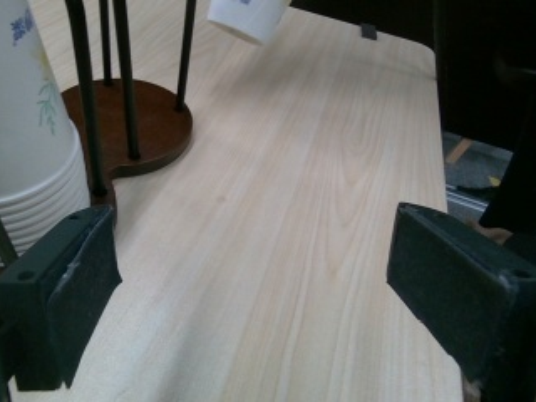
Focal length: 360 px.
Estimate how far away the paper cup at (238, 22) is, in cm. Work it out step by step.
True size ≈ 5.2 cm
Edge pixels: (211, 22), (278, 22)
Apparent size = 278 − 211 = 67 px
Distance from the camera = focal length × true size / apparent size = 360 × 5.2 / 67 = 27.9 cm
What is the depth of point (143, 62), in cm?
34.7
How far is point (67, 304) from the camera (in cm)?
7.1
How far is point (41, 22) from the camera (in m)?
0.375
